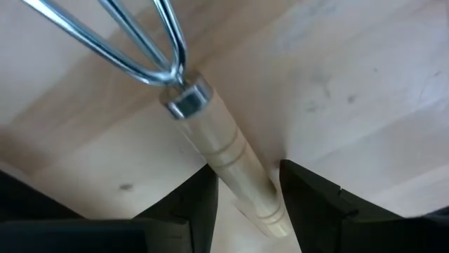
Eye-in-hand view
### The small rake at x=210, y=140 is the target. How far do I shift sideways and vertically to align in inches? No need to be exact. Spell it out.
One inch to the left, then one inch up.

